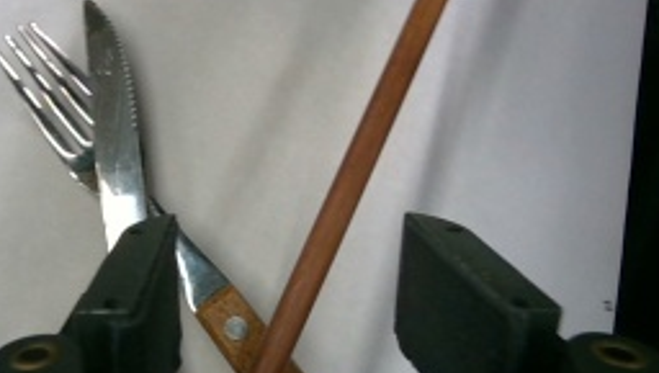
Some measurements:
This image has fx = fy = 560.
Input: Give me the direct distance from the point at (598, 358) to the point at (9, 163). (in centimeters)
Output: About 16.8cm, straight-line.
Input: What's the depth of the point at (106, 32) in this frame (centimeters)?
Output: 17.7cm.
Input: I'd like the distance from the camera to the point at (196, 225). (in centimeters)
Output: 16.3cm or so.
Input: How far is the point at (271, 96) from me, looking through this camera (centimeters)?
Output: 18.1cm.
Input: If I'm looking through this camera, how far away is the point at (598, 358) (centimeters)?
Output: Maybe 6.7cm.
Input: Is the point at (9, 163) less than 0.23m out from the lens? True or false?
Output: True.
